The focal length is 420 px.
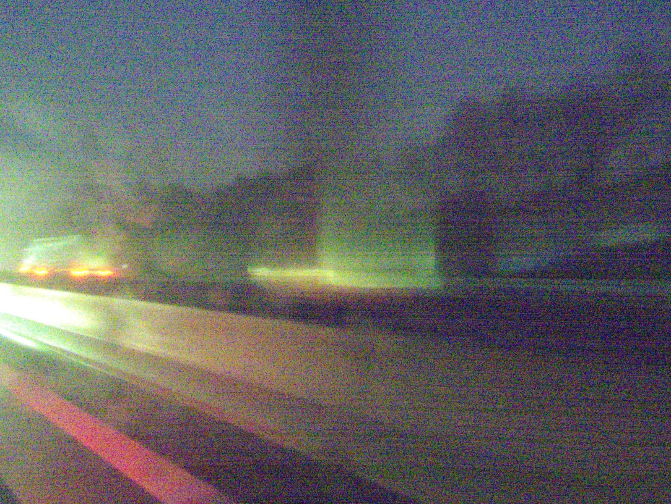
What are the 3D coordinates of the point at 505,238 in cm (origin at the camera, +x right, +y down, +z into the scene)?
(1079, -84, 2760)

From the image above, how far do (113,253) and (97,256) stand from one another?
4.48ft

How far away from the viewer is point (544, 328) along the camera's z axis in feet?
14.0

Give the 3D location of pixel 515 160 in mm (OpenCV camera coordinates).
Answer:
(12868, -6397, 31183)

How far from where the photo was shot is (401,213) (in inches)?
1207

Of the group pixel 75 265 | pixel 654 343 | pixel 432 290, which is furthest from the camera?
pixel 75 265

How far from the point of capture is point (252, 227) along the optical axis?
133 feet

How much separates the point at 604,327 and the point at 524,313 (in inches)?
27.1

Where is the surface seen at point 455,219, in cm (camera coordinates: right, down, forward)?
(805, -218, 2905)

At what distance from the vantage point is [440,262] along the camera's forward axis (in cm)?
2925

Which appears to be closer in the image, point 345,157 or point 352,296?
point 345,157

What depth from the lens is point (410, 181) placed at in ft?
111

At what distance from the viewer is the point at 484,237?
2823 cm

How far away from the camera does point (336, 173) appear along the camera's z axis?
4621 millimetres

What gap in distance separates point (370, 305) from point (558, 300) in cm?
188

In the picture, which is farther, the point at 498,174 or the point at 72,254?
the point at 72,254

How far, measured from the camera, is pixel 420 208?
2947 centimetres

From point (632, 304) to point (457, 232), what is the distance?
25.6 metres

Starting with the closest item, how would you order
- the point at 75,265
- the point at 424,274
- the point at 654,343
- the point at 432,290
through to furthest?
the point at 654,343, the point at 432,290, the point at 424,274, the point at 75,265

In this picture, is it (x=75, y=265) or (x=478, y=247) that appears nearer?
(x=478, y=247)

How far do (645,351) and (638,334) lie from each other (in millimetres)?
148

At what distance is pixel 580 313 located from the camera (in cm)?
420

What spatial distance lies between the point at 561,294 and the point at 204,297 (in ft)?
19.2
